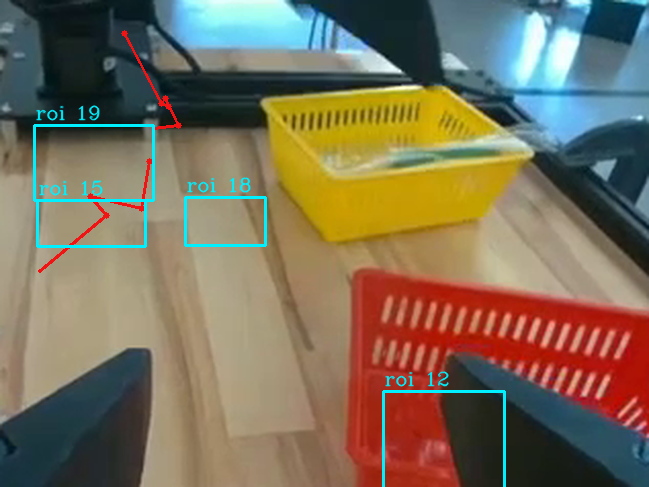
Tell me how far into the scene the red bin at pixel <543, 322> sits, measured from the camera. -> 0.327 m
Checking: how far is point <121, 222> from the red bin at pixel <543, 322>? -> 0.254 m
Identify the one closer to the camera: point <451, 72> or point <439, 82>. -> point <439, 82>
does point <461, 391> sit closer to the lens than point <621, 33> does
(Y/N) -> Y
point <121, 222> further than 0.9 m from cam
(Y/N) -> N
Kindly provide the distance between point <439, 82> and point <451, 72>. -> 0.331 m
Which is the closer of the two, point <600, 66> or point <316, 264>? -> point <316, 264>
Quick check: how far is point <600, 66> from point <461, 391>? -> 3.771 m
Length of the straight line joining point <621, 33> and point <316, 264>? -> 4.060 m
